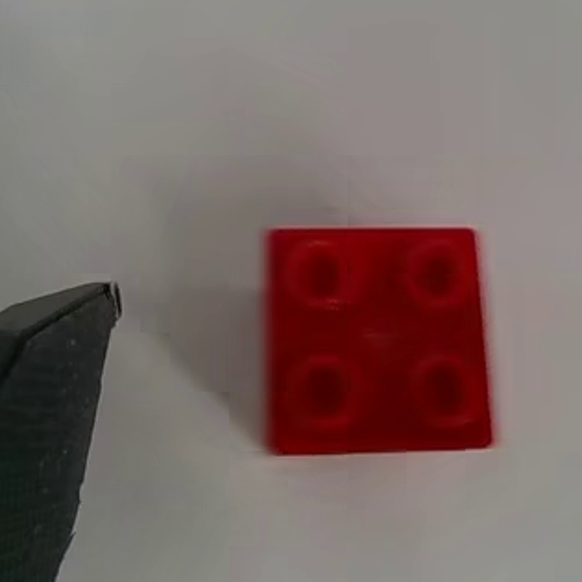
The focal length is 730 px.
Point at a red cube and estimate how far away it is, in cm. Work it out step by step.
Pixel: (379, 340)
Edge pixels: (378, 228), (378, 451)
Span in pixels = 451 - 228 = 223 px
Real span ≈ 3.2 cm
Depth = focal length × real span / span in pixels = 730 × 3.2 / 223 = 10.5 cm
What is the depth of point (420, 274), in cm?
10.7
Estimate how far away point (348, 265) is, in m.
0.107
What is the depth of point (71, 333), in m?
0.085
